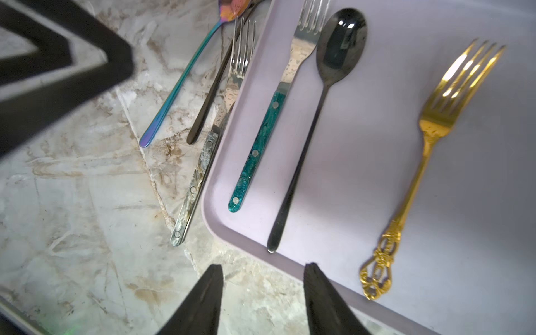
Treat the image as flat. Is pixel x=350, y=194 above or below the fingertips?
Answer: above
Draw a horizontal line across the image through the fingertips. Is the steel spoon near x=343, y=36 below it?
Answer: no
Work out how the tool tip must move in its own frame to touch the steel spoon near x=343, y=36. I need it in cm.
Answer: 6.5 cm to the right / 10.8 cm up / 12.4 cm forward
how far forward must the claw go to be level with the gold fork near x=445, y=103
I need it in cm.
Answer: about 9.9 cm
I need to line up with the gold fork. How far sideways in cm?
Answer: 14.9 cm to the right
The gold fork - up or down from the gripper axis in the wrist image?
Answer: up
